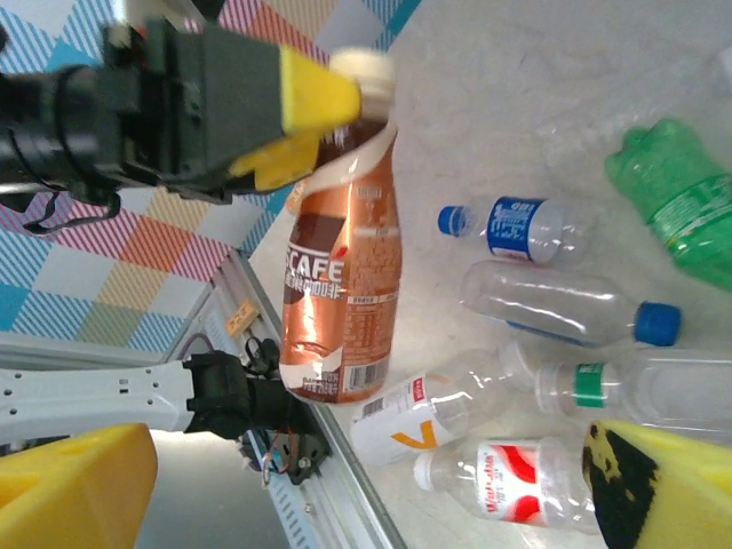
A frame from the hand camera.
- Which of the green bottle near (x=679, y=189) or the brown bottle near (x=344, y=251) would a right-to-left scan of the image pass over first?
- the green bottle
- Which image direction, right or left, takes a centred tool toward the green bottle near (x=679, y=189)?
- right
- Suppose a laser rangefinder on the camera measures both. Which reflection returns sooner, the brown bottle near (x=344, y=251) or the green bottle near (x=679, y=189)?
- the brown bottle
- With +z pointing forward from the camera, does the green bottle near (x=679, y=189) have the greater z coordinate compared with the brown bottle near (x=344, y=251)?
- yes
